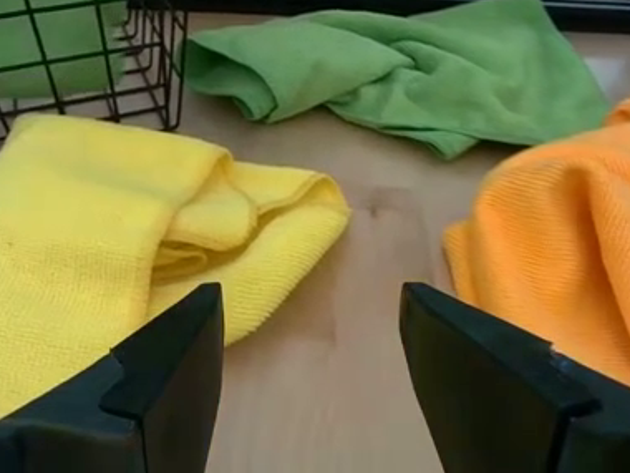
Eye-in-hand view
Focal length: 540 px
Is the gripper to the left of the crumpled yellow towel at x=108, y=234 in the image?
no
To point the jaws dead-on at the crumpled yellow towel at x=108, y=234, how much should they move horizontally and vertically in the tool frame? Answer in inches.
2.8 in to the left and 0.8 in down
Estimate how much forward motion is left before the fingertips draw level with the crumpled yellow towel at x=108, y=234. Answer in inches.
~3.9 in
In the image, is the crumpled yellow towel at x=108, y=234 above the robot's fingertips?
yes
